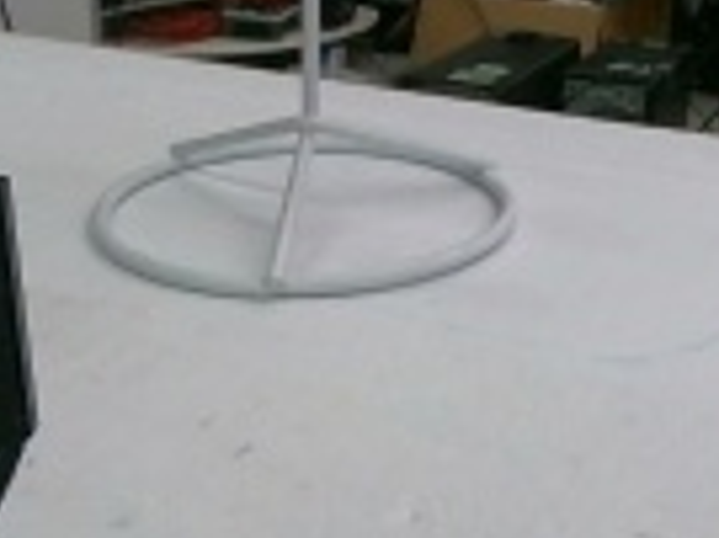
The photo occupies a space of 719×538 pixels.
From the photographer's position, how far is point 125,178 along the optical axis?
404 mm

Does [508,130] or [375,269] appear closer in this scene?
[375,269]

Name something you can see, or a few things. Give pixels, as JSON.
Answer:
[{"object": "stand", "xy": [300, 210]}]

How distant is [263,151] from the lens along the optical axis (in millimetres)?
428

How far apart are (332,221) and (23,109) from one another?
193mm

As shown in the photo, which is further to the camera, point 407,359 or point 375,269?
point 375,269

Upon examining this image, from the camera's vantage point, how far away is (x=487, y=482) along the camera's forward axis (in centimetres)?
24.0

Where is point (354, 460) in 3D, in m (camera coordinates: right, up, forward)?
(-0.001, -0.040, 0.249)

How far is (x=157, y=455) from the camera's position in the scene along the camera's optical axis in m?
0.251

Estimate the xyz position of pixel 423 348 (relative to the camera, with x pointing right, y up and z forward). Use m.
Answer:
(0.016, -0.020, 0.294)

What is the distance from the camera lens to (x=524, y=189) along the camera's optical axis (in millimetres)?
406

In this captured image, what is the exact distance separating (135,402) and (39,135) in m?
0.229

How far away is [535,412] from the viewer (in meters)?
0.264

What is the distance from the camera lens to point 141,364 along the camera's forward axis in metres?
0.288

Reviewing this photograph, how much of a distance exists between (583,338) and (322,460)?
0.281 ft

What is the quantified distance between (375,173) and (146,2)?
9.658 feet

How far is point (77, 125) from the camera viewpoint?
48.0cm
